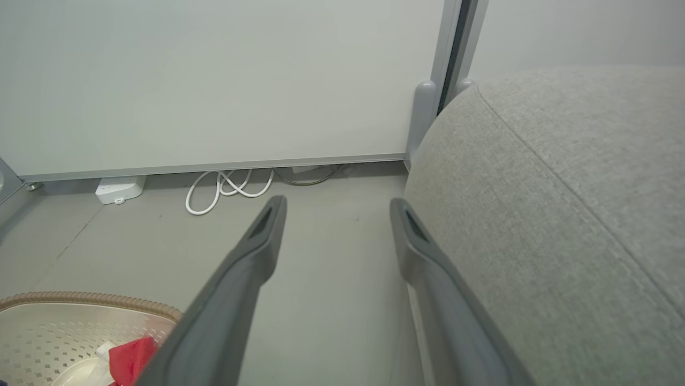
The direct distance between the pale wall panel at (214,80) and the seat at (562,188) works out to 513 mm.
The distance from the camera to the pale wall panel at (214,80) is 463 mm.
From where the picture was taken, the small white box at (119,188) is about 603 mm away.
